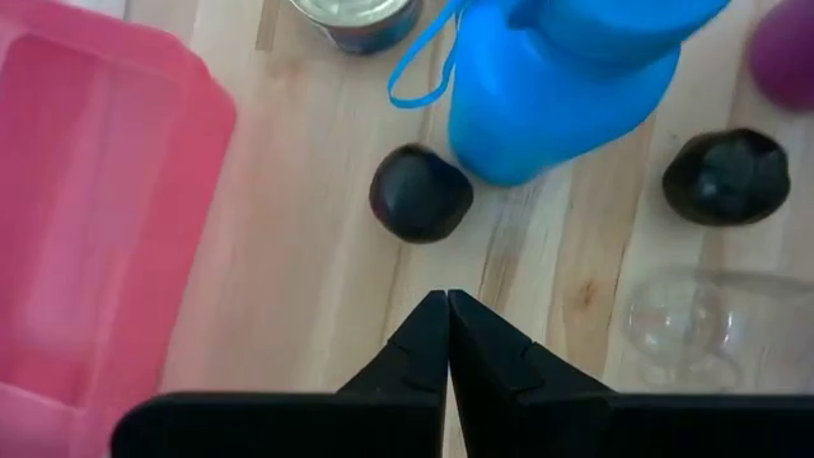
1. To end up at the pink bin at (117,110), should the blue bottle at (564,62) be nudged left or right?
left
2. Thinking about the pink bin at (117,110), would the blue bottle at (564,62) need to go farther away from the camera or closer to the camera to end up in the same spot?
farther
